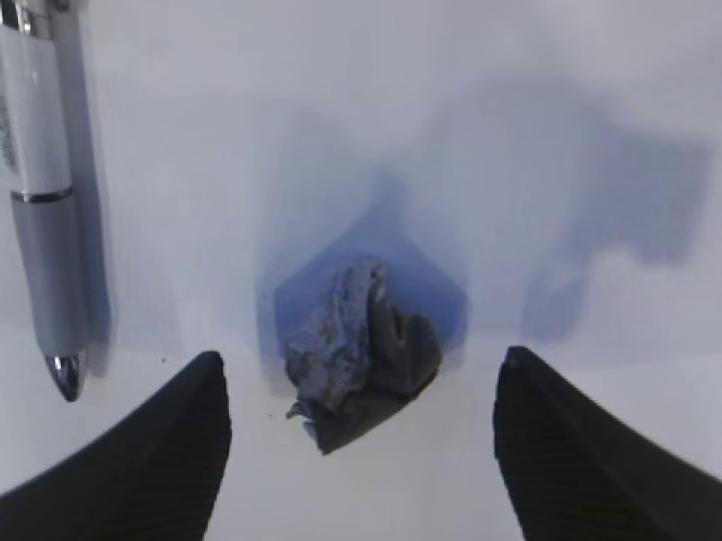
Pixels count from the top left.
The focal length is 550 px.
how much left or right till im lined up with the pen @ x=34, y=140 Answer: Left by 6.3 centimeters
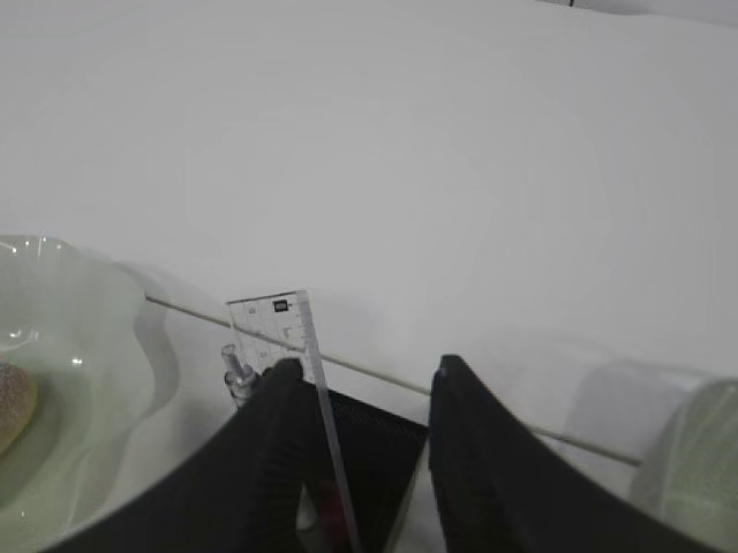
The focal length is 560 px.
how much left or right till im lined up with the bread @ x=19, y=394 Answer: Left by 18.2 centimeters
